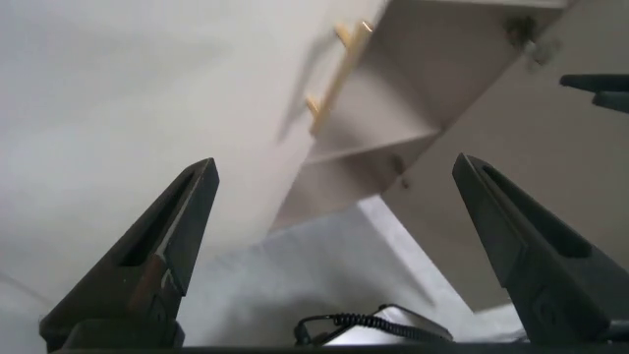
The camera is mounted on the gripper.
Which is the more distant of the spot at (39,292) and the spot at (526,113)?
the spot at (526,113)

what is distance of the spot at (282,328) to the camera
around 76.4 centimetres

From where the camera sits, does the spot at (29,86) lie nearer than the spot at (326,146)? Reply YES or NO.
YES

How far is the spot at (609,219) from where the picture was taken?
around 52.4 centimetres

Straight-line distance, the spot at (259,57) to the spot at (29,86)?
around 14.9 centimetres

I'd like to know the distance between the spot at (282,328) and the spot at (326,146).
around 47.5 centimetres

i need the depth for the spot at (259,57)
around 25.6 centimetres

